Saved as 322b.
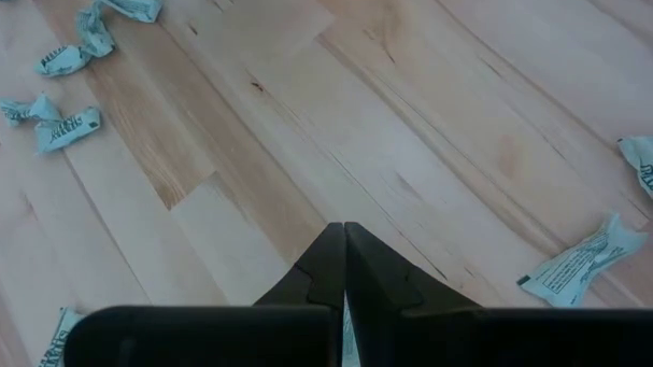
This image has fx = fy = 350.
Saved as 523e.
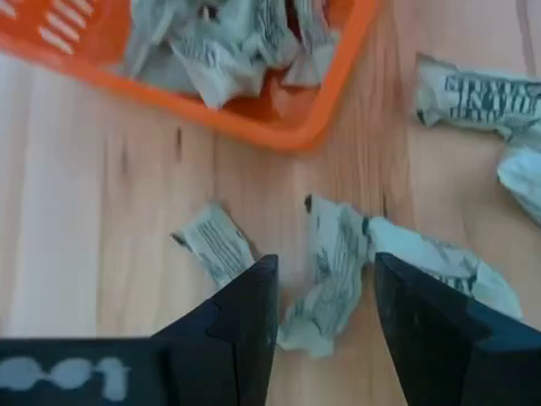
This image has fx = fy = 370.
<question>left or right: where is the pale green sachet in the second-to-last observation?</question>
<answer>left</answer>
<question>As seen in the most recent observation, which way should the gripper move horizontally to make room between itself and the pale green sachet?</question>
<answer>left</answer>
